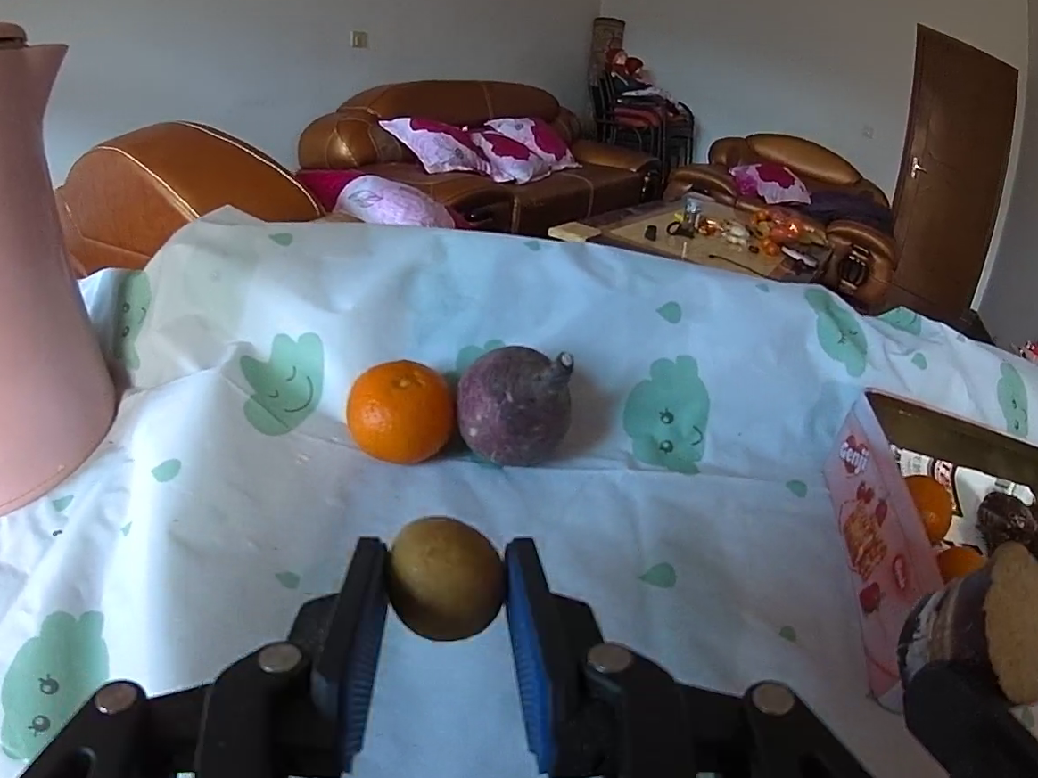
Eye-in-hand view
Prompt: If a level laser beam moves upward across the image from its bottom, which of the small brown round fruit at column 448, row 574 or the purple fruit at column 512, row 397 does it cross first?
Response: The small brown round fruit

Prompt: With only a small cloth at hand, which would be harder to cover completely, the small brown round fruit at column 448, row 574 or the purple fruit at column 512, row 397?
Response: The purple fruit

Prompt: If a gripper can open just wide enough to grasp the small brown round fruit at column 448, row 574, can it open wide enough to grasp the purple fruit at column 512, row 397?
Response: No

